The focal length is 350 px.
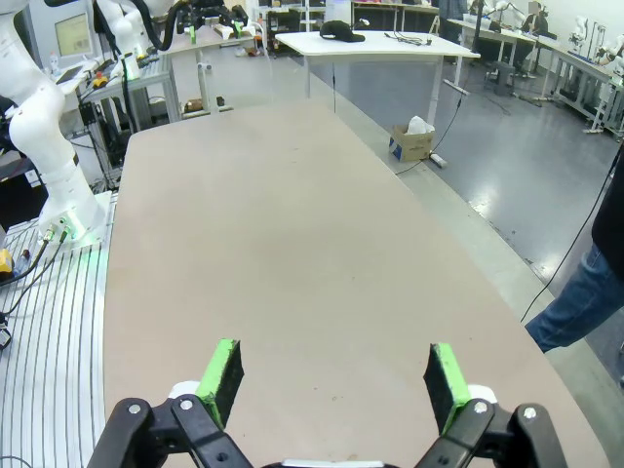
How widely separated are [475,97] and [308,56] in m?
3.088

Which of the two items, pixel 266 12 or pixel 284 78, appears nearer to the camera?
pixel 284 78

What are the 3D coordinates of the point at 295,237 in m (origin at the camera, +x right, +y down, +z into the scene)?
(-0.026, -0.015, 0.598)

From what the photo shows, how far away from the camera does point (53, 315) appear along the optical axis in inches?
25.22

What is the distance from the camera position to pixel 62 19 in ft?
7.534

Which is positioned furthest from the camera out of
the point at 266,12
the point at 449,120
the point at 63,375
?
the point at 266,12

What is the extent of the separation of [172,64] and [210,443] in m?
2.836

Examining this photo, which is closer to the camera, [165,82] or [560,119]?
[165,82]

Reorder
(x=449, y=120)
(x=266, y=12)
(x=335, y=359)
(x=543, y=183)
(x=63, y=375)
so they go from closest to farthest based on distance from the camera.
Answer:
(x=335, y=359) → (x=63, y=375) → (x=543, y=183) → (x=449, y=120) → (x=266, y=12)

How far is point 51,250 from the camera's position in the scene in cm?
76.0

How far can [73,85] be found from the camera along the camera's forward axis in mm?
1962

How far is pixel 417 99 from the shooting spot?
349.9cm

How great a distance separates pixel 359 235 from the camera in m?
0.600

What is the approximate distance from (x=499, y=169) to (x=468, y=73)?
3.048 meters

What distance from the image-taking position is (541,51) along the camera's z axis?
13.469ft

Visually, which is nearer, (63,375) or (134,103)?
(63,375)

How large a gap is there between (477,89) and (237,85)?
10.319ft

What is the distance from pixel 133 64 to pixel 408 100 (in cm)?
276.6

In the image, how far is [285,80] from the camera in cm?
399.4

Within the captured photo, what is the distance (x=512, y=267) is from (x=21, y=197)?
10.748ft

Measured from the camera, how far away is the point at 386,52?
1661 millimetres

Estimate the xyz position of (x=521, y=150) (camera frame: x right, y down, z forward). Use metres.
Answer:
(1.975, -0.900, 2.778)

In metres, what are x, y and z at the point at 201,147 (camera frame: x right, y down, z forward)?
(-0.284, -0.255, 0.846)
